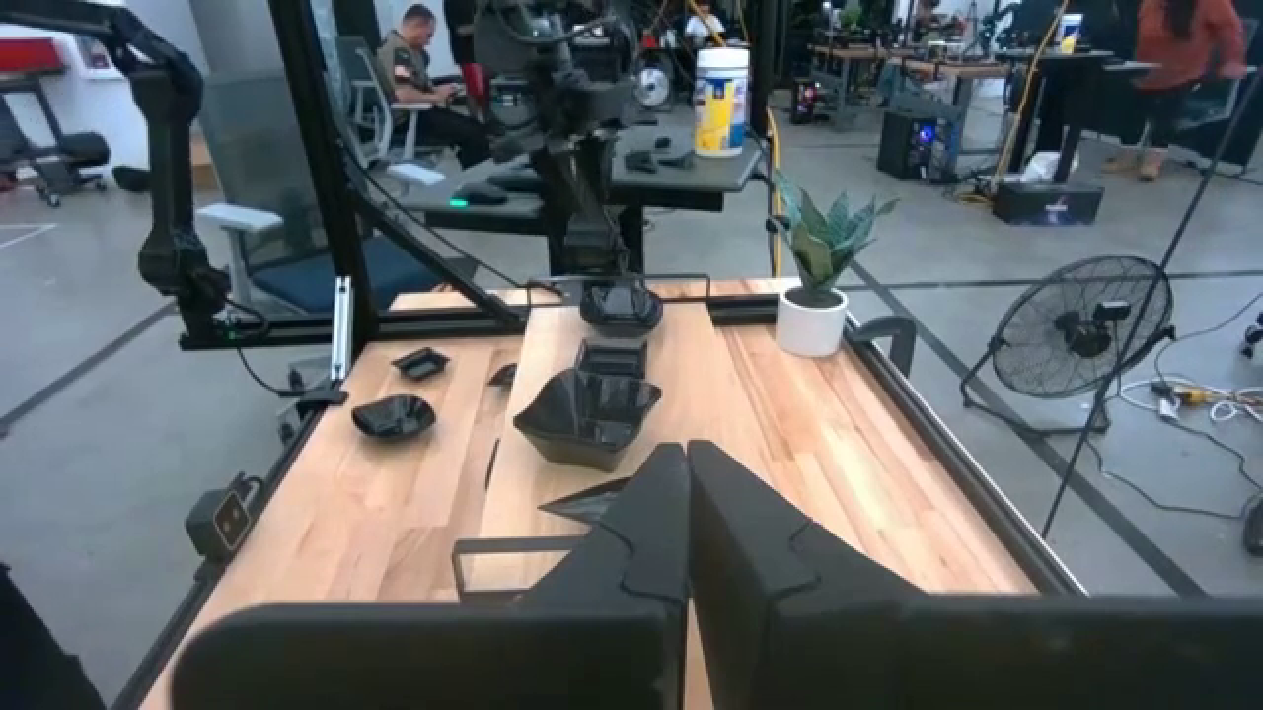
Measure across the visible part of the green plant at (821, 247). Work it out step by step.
Actual size ≈ 12.0 cm
Edge pixels: (811, 291), (831, 205)
Size in the image = √((831 - 811)² + (291 - 205)²) = 88 px
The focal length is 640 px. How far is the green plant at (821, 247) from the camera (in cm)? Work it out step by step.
Distance from the camera = focal length × actual size / size in the image = 640 × 12.0 / 88 = 87.3 cm
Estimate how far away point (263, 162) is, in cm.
189.9
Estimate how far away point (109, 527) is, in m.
1.772
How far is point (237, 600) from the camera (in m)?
0.550
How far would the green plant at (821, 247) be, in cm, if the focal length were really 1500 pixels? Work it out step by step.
Distance from the camera = focal length × actual size / size in the image = 1500 × 12.0 / 88 = 204.5 cm
